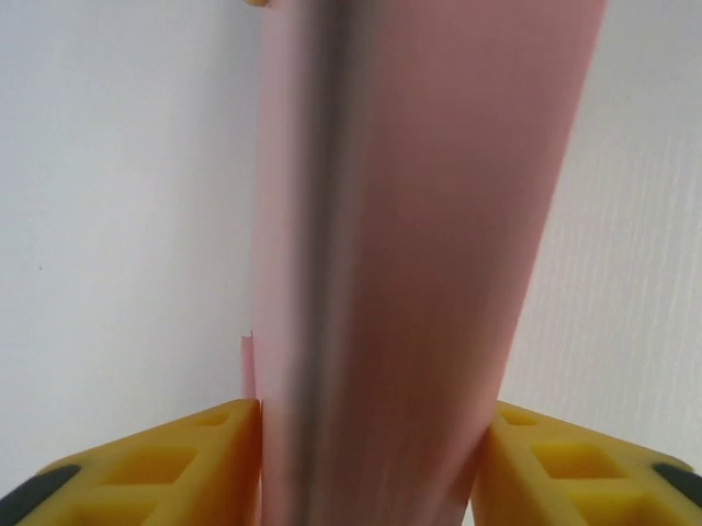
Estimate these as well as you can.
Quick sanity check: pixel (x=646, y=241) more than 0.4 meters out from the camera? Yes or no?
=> No
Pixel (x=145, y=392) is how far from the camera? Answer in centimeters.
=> 25.4 centimeters
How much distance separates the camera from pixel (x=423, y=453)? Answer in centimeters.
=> 7.7 centimeters
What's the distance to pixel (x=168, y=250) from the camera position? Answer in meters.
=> 0.264 meters
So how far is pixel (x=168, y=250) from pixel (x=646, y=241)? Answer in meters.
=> 0.247 meters
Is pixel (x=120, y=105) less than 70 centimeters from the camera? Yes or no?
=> Yes
